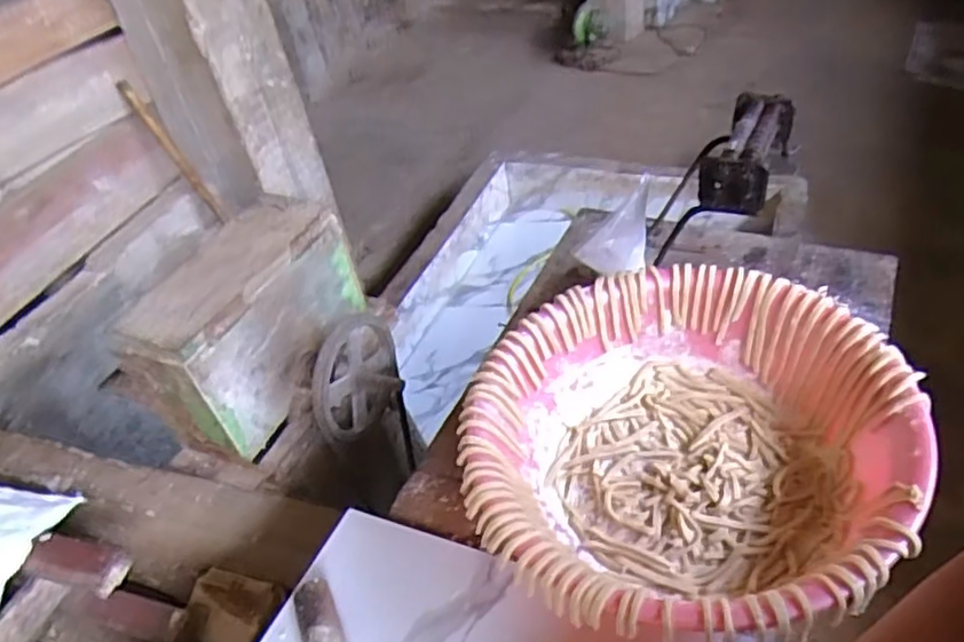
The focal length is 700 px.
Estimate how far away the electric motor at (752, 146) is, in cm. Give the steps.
Opposite edges: (775, 94), (719, 211)
Physical size ~ 14.4 cm
Size in pixels = sqrt((775 - 719)**2 + (211 - 94)**2) = 130 px
Depth = focal length * physical size / size in pixels = 700 * 14.4 / 130 = 77.5 cm
